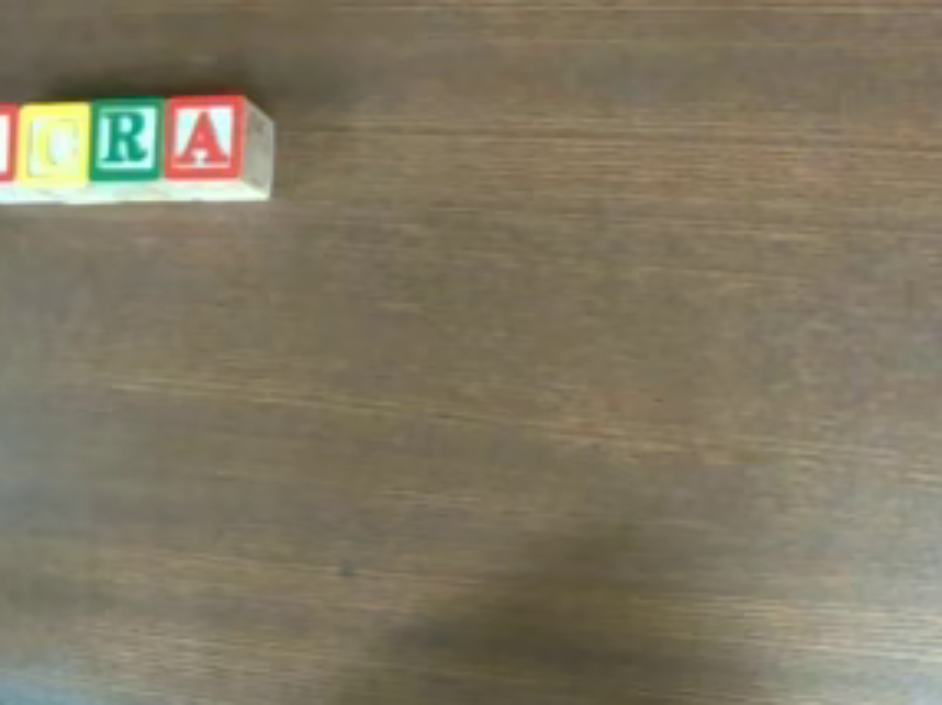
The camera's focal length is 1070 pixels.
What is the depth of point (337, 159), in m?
0.40
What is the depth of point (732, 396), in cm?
36.7
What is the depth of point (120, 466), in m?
0.42
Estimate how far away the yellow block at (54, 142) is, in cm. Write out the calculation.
True size ≈ 3.4 cm
Edges: (54, 103), (54, 196)
Size in pixels = 196 - 103 = 93 px
Distance from the camera = focal length × true size / size in pixels = 1070 × 3.4 / 93 = 39.1 cm
